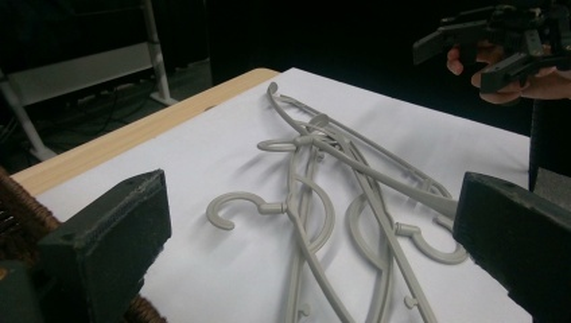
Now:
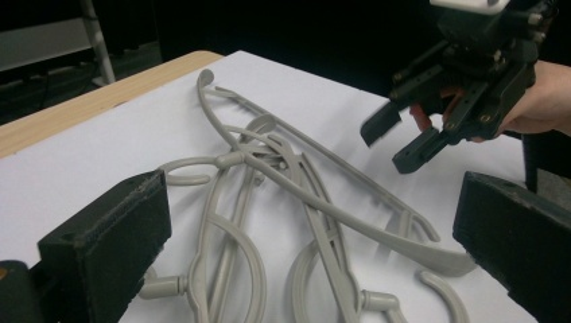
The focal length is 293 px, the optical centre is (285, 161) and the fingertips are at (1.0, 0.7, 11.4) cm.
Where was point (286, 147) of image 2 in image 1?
[338, 136]
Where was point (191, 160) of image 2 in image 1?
[278, 140]
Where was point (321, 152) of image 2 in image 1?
[363, 141]
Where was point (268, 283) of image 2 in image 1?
[335, 213]
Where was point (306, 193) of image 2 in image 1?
[357, 163]
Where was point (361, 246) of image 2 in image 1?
[395, 200]
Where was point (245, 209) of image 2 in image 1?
[313, 174]
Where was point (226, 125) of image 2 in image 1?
[295, 120]
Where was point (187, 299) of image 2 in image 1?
[287, 215]
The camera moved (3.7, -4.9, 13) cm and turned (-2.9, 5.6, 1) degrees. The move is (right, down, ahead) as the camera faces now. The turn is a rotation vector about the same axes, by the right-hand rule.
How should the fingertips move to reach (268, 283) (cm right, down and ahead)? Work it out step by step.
In image 1: (335, 213)
Lens distortion: small
With the camera's turn undone = (335, 213) rotated by (2.9, -5.6, -1) degrees = (306, 197)
Shift in y = 197 − 283 = -86 px
Pixels from centre = 197 − 161 = 36 px
Depth = (focal length × move down − pixels from centre × move ahead) / shift = (293 × (-4.9) − 36 × 13) / (-86) = (-1435.7 − 468) / (-86) = -1903.7 / (-86) = 22.1 cm
Right of the camera = (x − centre x) × depth / focal length = (268 − 285) × 22.1 / 293 = -1.3 cm
Down from the camera = (y − centre y) × depth / focal length = (283 − 161) × 22.1 / 293 = 9.2 cm
From the fingertips = (right, down, depth) − fingertips = (-1.3, 9.2, 22.1) − (1.0, 0.7, 11.4) = (-2.3, 8.5, 10.7) cm
Would closing now pinch that exact spot? no
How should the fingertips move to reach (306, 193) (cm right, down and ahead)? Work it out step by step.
In image 1: (357, 163)
Lens distortion: small
With the camera's turn undone = (357, 163) rotated by (2.9, -5.6, -1) degrees = (327, 147)
Shift in y = 147 − 193 = -46 px
Pixels from centre = 147 − 161 = -14 px
Depth = (focal length × move down − pixels from centre × move ahead) / shift = (293 × (-4.9) − (-14) × 13) / (-46) = (-1435.7 − (-182)) / (-46) = -1253.7 / (-46) = 27.3 cm
Right of the camera = (x − centre x) × depth / focal length = (306 − 285) × 27.3 / 293 = 2.0 cm
Down from the camera = (y − centre y) × depth / focal length = (193 − 161) × 27.3 / 293 = 3.0 cm
From the fingertips = (right, down, depth) − fingertips = (2.0, 3.0, 27.3) − (1.0, 0.7, 11.4) = (1.0, 2.3, 15.9) cm
Would closing now pinch that exact spot? no
